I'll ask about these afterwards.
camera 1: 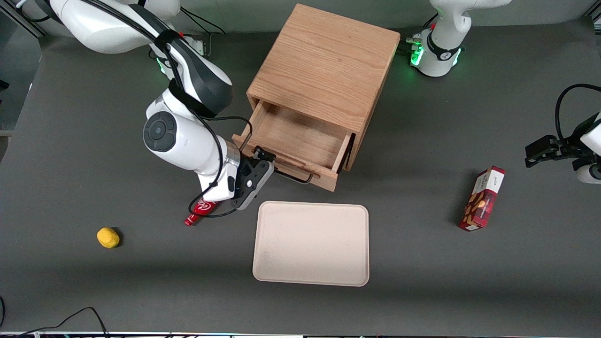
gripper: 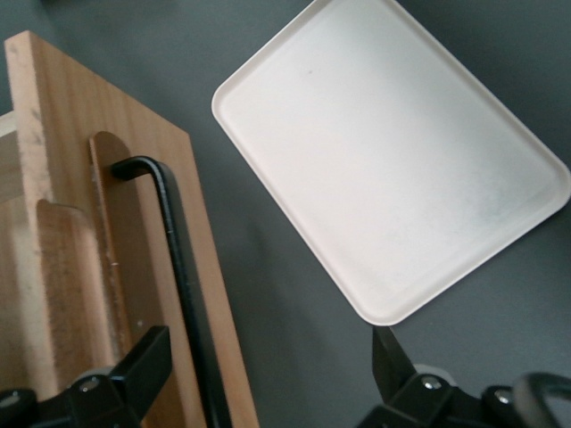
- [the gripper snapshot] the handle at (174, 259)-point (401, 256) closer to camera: the handle at (174, 259)
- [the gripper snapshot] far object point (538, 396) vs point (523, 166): point (523, 166)
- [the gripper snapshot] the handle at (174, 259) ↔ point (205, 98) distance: 372 millimeters
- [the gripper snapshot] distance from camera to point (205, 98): 485 millimeters
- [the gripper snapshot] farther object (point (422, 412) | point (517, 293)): point (517, 293)
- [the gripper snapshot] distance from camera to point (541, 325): 354 millimeters
